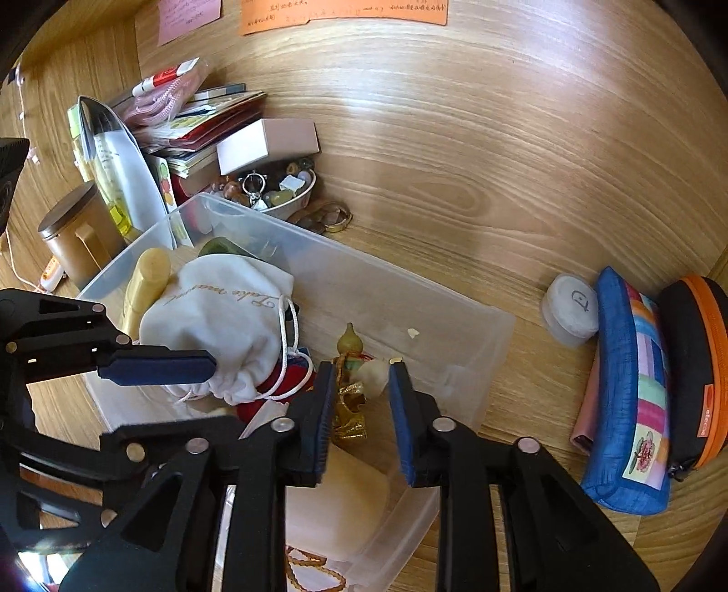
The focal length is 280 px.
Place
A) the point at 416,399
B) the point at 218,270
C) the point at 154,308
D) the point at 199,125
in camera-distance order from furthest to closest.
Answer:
the point at 199,125 > the point at 218,270 > the point at 154,308 > the point at 416,399

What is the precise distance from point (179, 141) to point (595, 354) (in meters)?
0.420

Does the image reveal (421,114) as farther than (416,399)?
Yes

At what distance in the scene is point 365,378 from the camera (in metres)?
0.156

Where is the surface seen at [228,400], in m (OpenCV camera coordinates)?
(-0.076, 0.057, 0.143)

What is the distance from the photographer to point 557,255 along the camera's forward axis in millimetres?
212

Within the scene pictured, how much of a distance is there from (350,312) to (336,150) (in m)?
0.165

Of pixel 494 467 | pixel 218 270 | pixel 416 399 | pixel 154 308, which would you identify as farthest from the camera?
pixel 218 270

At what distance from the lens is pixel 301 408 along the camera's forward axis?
0.289 ft

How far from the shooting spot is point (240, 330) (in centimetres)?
13.9

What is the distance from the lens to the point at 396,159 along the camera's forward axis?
0.227m

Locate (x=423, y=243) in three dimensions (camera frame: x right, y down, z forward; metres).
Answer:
(0.064, -0.060, 0.274)

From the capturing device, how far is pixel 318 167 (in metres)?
0.268

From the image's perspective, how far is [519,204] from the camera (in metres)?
0.201

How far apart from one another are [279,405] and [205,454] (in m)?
0.052

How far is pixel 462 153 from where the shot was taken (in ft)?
0.645

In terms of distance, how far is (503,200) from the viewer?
20.7 centimetres

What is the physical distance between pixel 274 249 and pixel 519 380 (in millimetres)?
208

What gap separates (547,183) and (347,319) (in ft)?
0.642

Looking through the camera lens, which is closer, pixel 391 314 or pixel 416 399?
pixel 416 399

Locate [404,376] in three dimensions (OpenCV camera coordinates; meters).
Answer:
(0.017, 0.028, 0.105)

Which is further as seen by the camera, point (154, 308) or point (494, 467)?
point (154, 308)

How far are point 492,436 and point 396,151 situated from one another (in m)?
0.239
